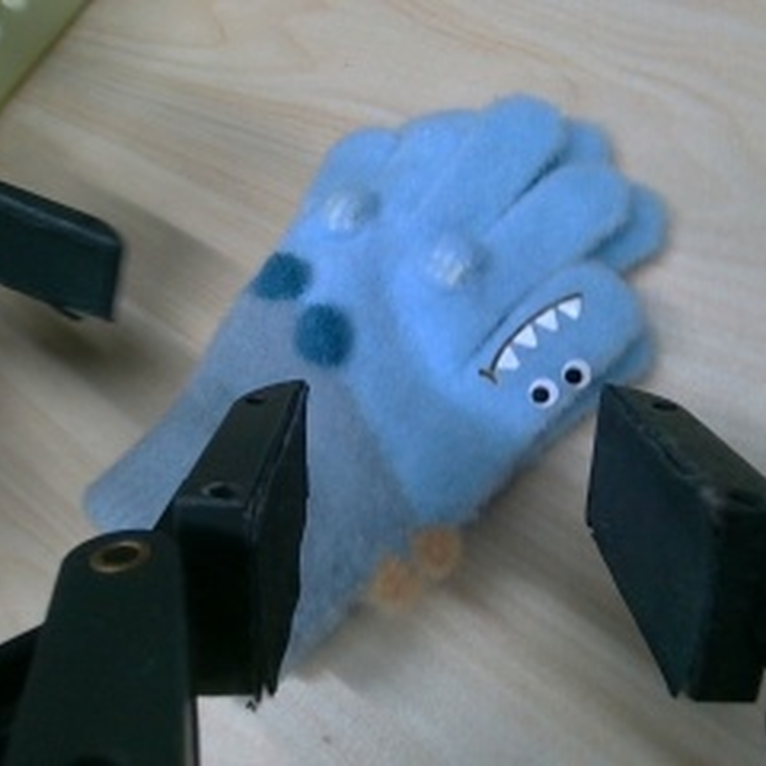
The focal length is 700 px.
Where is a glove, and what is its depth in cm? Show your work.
Location: (458, 320)
Edges: (263, 267), (530, 458)
Apparent span = sqrt((530 - 263)^2 + (458 - 267)^2) = 328 px
True span: about 7.0 cm
Distance = focal length * true span / apparent span = 700 * 7.0 / 328 = 14.9 cm
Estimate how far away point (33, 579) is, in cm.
17.8
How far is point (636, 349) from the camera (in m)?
0.140
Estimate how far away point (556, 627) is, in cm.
13.0
